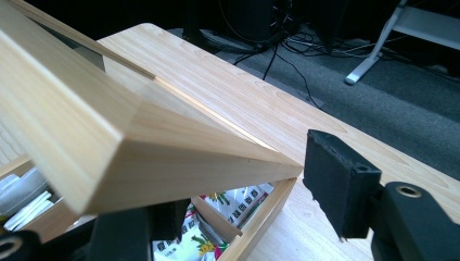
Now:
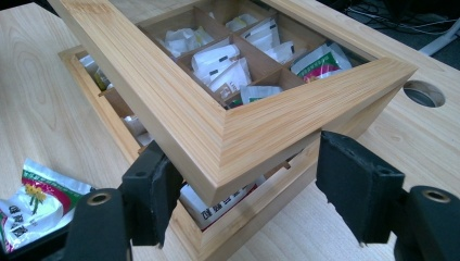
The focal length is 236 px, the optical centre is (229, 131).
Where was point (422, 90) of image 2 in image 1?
hidden
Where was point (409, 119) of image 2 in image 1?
hidden
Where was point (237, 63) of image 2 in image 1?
hidden
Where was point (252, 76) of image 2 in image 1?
hidden
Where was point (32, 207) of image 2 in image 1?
out of view
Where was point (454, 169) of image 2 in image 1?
[355, 239]
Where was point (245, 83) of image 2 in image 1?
hidden
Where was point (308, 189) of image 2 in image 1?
out of view
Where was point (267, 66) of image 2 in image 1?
hidden
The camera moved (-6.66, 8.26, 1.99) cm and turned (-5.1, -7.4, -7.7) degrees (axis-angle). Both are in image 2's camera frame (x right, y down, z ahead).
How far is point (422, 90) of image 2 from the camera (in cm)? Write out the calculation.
In image 1: hidden, so can't triangulate
Depth by eye ≈ 30.9 cm
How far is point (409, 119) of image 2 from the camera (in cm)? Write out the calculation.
In image 1: hidden, so can't triangulate
Depth by eye ≈ 27.7 cm
